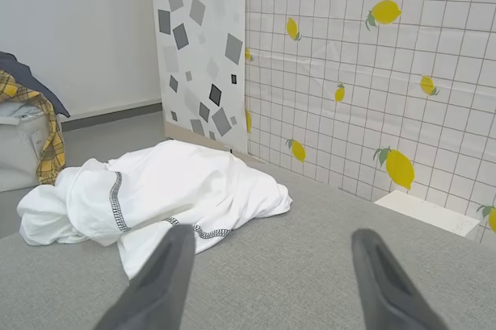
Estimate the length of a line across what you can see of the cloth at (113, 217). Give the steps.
Physical size ~ 25.3 cm
Opposite edges: (37, 245), (249, 168)
Size in the image = sqrt((249 - 37)**2 + (245 - 168)**2) = 226 px
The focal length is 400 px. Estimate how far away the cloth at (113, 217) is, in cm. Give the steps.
Distance from the camera = focal length * physical size / size in the image = 400 * 25.3 / 226 = 44.8 cm
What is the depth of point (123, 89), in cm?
202.1
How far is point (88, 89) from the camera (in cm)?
191.0
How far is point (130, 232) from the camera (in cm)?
41.1
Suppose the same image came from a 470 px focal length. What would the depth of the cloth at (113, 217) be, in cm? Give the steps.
Distance from the camera = focal length * physical size / size in the image = 470 * 25.3 / 226 = 52.6 cm
